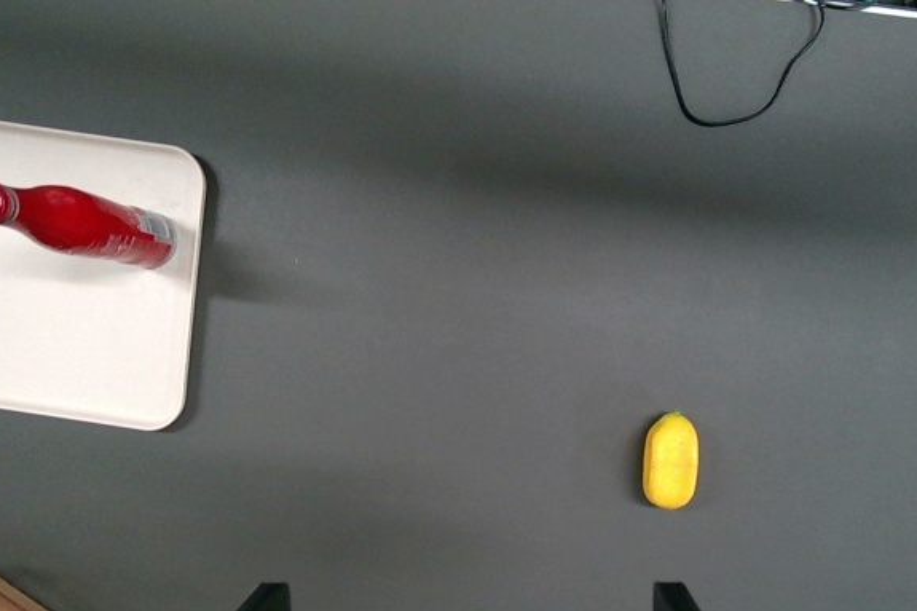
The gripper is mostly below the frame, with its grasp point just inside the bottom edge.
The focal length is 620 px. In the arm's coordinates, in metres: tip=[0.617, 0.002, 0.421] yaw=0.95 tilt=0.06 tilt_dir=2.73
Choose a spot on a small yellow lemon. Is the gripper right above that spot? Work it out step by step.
Small yellow lemon: pixel (670, 460)
Spot straight below the gripper: (501, 408)
Error right in the picture ≈ 0.148 m
Error up in the picture ≈ -0.043 m
Picture right, in the arm's axes = (cos(yaw), sin(yaw)) = (cos(0.95), sin(0.95)) = (0.582, 0.813)
Picture up, in the arm's axes = (-sin(yaw), cos(yaw)) = (-0.813, 0.582)
Move = error right × picture right + error up × picture up = 0.148 × (0.582, 0.813) + (-0.043) × (-0.813, 0.582) = (0.121, 0.095) m
Target = tip + move = (0.617, 0.002) + (0.121, 0.095) = (0.738, 0.097) m
Length of the move = √(0.121² + 0.095²) = 0.154 m
Lined up (within 0.02 m)? 0.154 ≥ 0.02, so no
